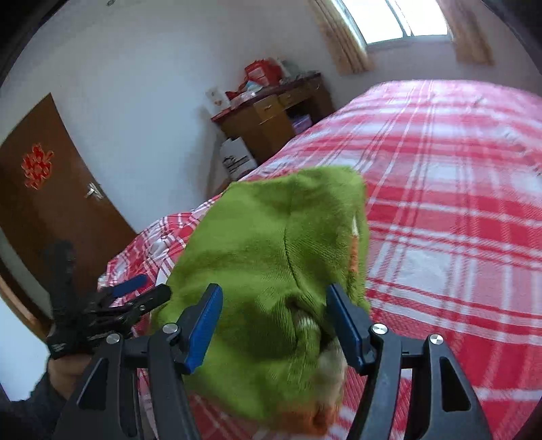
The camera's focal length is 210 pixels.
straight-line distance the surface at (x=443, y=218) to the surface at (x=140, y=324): 0.401 meters
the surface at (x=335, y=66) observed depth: 1.547 meters
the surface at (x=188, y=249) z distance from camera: 0.218 meters
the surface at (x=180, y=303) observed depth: 0.168 meters
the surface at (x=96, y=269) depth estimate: 1.157 meters
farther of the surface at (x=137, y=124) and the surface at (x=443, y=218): The surface at (x=137, y=124)
